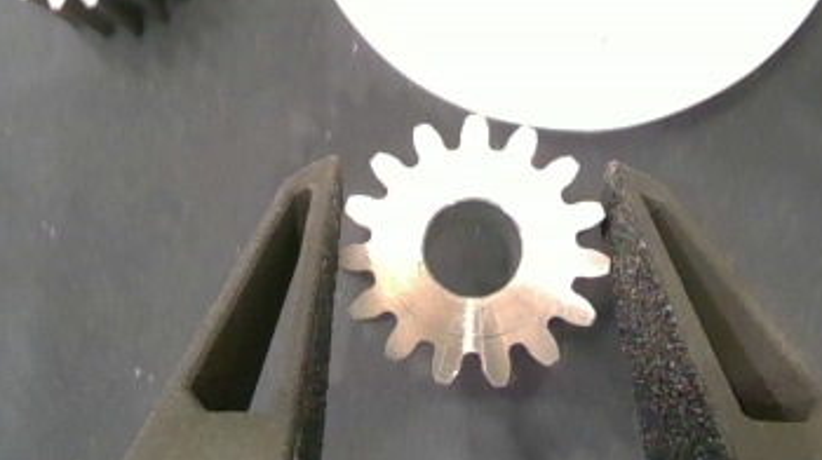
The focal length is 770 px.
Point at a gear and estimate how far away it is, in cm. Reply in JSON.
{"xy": [470, 174], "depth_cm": 11.8}
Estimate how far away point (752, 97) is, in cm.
18.8
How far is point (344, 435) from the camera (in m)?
0.188
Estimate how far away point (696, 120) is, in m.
0.188
